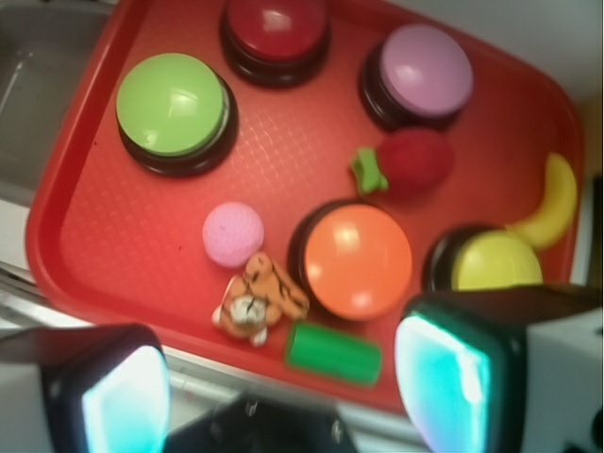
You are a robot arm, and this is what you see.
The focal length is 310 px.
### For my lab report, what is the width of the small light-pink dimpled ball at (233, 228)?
Roughly 0.04 metres

